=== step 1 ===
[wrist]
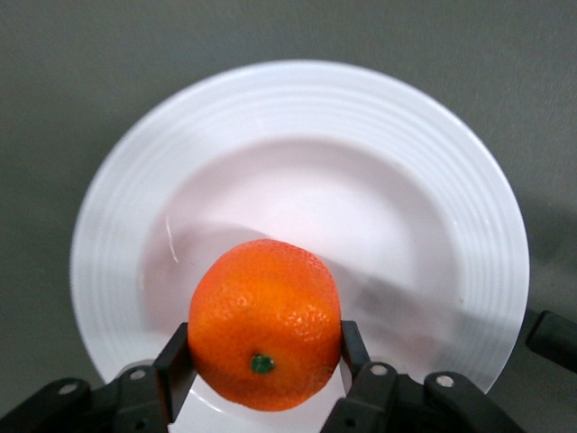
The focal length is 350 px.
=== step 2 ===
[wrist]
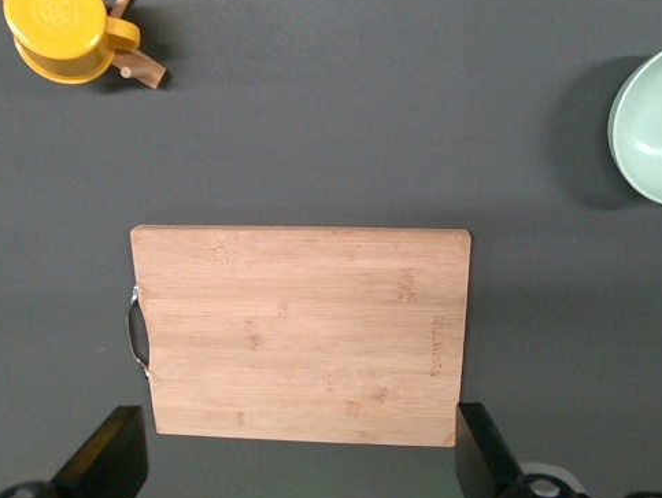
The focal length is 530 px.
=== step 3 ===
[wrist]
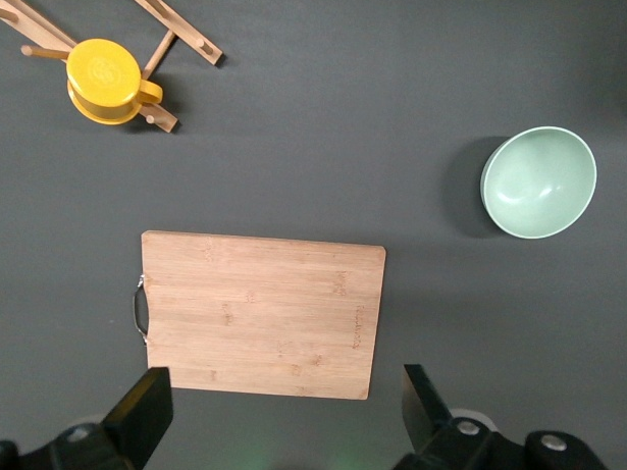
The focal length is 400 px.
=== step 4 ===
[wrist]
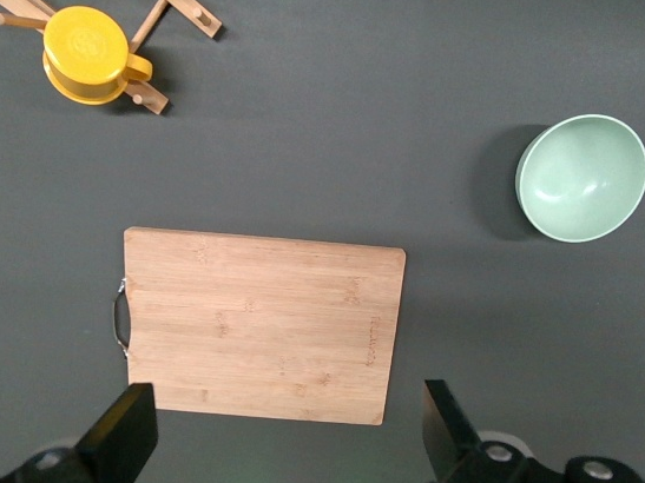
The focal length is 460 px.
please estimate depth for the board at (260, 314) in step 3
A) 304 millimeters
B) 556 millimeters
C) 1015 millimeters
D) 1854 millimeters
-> B
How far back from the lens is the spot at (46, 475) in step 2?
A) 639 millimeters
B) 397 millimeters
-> A
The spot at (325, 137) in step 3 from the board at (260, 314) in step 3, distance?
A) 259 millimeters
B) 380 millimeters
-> A
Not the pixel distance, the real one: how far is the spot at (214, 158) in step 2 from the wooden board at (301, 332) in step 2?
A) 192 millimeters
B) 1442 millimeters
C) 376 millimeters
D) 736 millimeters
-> A
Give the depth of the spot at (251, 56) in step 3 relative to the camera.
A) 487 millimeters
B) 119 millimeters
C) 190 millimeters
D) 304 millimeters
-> A
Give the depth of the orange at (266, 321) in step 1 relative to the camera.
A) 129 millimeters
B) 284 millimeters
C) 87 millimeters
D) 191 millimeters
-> A
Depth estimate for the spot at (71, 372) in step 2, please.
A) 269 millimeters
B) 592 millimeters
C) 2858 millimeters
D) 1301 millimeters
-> B
